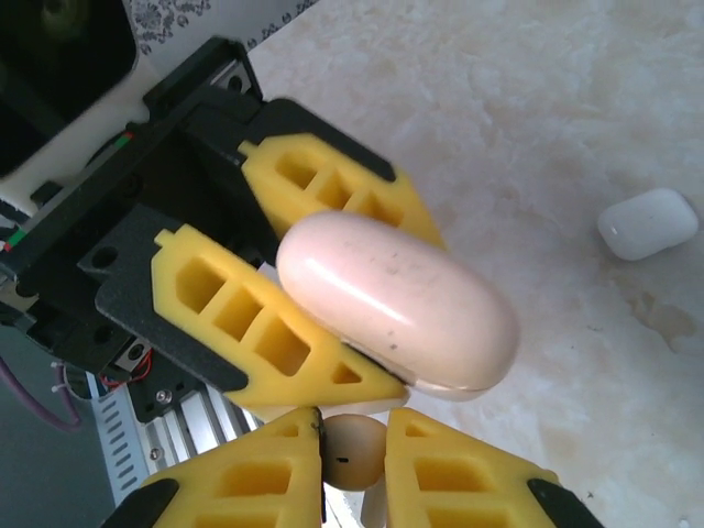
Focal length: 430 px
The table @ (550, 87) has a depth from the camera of 39.5cm.
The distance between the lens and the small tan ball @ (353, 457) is 8.3cm.
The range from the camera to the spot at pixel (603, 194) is 34.6cm.
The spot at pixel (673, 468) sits 27.1cm from the camera.
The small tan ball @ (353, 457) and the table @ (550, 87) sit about 41.5cm from each other.
